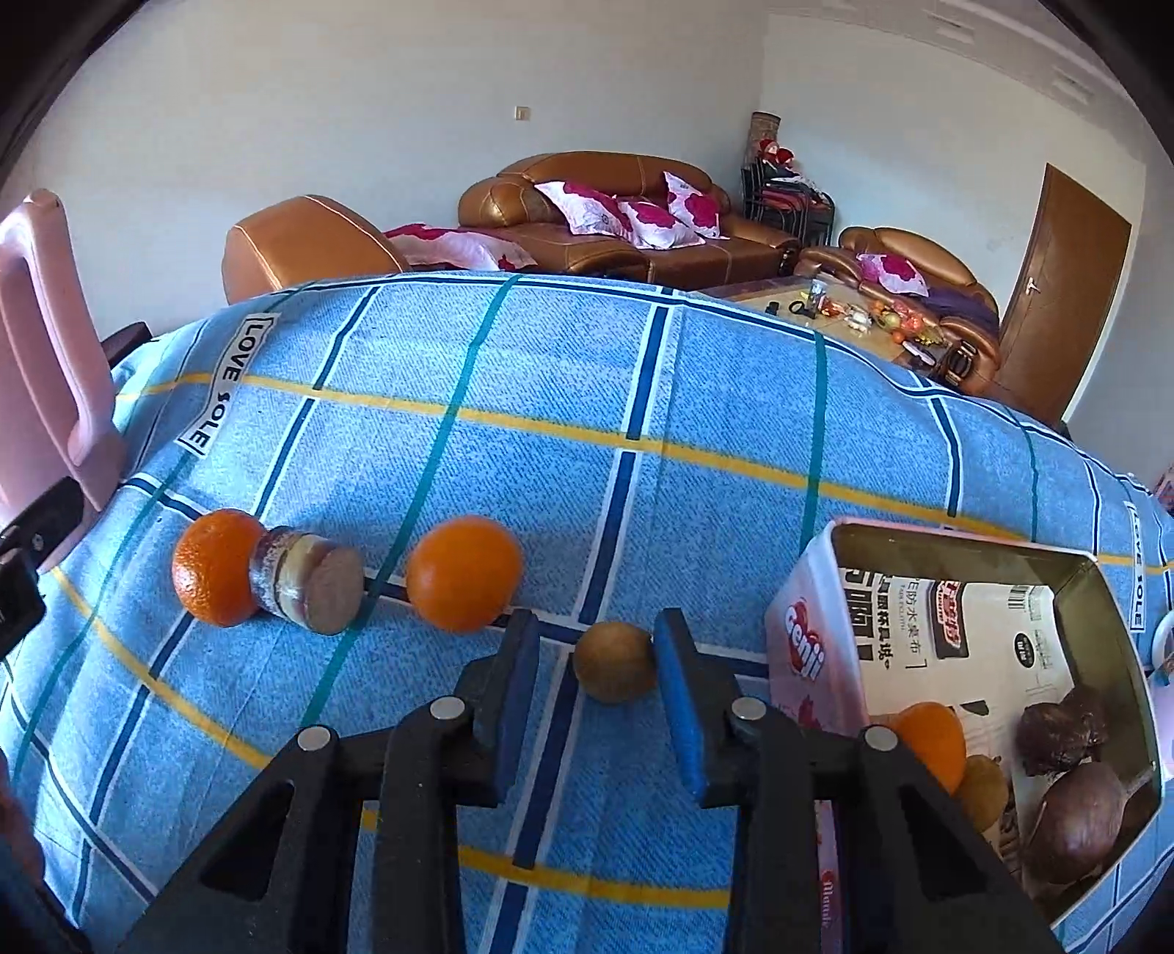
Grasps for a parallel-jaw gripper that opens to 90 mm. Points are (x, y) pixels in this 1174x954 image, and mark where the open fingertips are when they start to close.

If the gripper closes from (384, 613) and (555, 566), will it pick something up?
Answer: Yes

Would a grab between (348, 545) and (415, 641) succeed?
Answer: No

